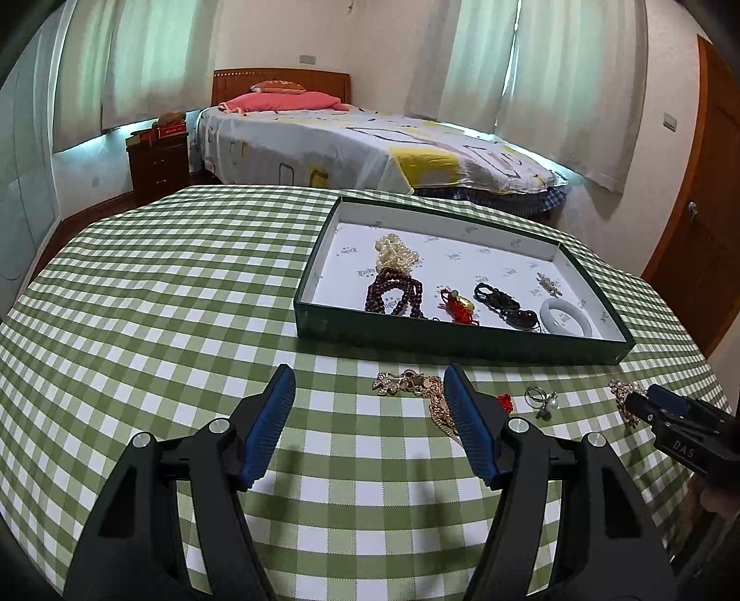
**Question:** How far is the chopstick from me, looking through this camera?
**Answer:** Not in view.

**Question:** Is it more than 300 centimetres from the camera to the spot at (165, 190)? True or false?
**Answer:** False.

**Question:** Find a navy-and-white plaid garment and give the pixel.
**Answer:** Not in frame.

**Question:** Range to the dark wooden nightstand?
**Answer:** Approx. 136.7 centimetres.

**Question:** Give a pixel on a red tassel charm, and its distance along the optical axis in centimeters.
**Answer:** (458, 308), 23.8 centimetres

**Question:** Which of the spot at (496, 454) and the spot at (381, 209) is the camera farther from?
**Answer:** The spot at (381, 209).

**Question:** Locate the bed and estimate the distance from the camera (centimeters).
**Answer:** (370, 148), 53.1 centimetres

